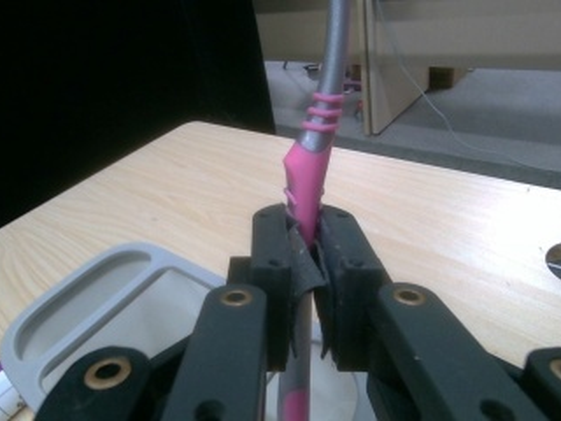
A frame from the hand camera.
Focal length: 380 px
<question>How far away from the viewer does the shaft at pixel <312, 167> sit? Reply in plain English.</question>
<answer>About 8.3 centimetres.</answer>
<question>How far away from the viewer does the spot at pixel <407, 213> sit? Reply in plain English.</question>
<answer>About 34.5 centimetres.</answer>
<question>How far away from the viewer does the spot at pixel <132, 58> sit? Reply in plain English.</question>
<answer>About 90.3 centimetres.</answer>
<question>How far away from the viewer does the spot at pixel <446, 93> sit? Reply in plain English.</question>
<answer>About 197.2 centimetres.</answer>
